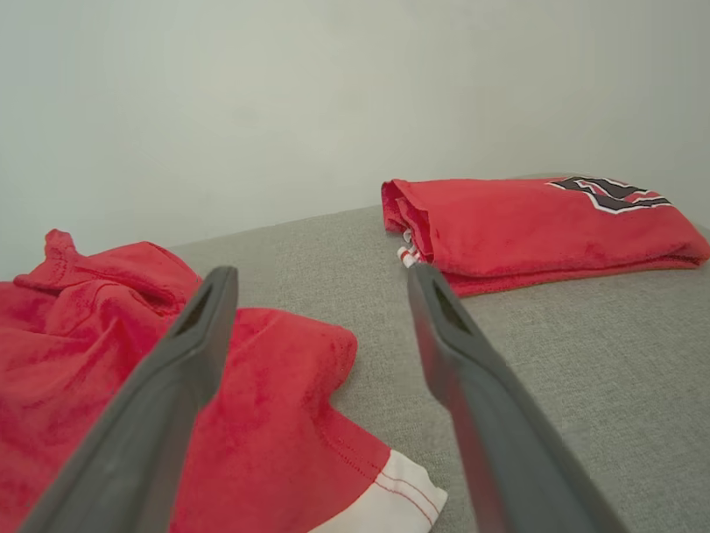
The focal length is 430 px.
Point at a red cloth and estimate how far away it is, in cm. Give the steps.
Location: (523, 231)
Endpoints: (412, 237), (698, 232)
Size in the image = sqrt((698 - 412)^2 + (237 - 232)^2) = 286 px
Physical size: about 20.4 cm
Depth = focal length * physical size / size in the image = 430 * 20.4 / 286 = 30.7 cm
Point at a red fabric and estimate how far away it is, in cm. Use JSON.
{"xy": [5, 379], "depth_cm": 20.9}
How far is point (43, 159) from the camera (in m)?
0.589
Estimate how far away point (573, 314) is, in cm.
27.4
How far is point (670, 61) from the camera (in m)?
0.591
